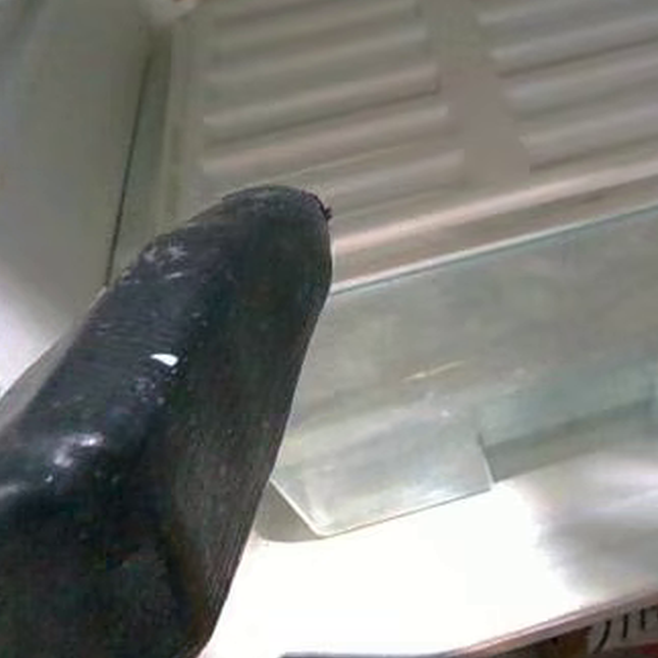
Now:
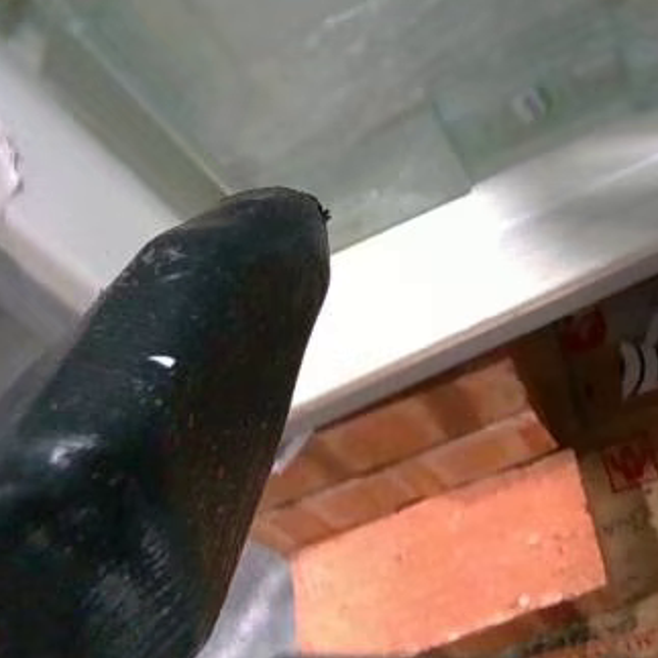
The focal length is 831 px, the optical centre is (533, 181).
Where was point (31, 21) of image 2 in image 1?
hidden
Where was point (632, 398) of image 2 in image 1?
[595, 650]
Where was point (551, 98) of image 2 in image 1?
[579, 419]
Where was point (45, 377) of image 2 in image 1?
on the gripper
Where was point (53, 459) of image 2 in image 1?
on the gripper
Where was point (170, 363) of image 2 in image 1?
on the gripper
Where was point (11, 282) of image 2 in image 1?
hidden
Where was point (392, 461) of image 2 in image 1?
out of view
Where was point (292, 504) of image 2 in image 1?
out of view
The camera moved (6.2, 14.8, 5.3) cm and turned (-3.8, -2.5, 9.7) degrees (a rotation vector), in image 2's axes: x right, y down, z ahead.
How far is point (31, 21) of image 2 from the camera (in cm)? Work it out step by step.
In image 1: hidden, so can't triangulate
Depth: about 31.4 cm
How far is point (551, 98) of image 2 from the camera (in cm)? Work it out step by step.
In image 1: (579, 419)
Lens distortion: small
Corrected for the turn = (579, 419) rotated by (3.8, 2.5, -9.7) degrees = (649, 348)
Shift in y = 348 - 98 = 250 px
Pixels from centre = 348 - 181 = 167 px
Depth = (focal length * move down - pixels from centre * move ahead) / shift = (831 * 14.8 - 167 * 5.3) / 250 = (12298.8 - 885.1) / 250 = 11413.7 / 250 = 45.7 cm
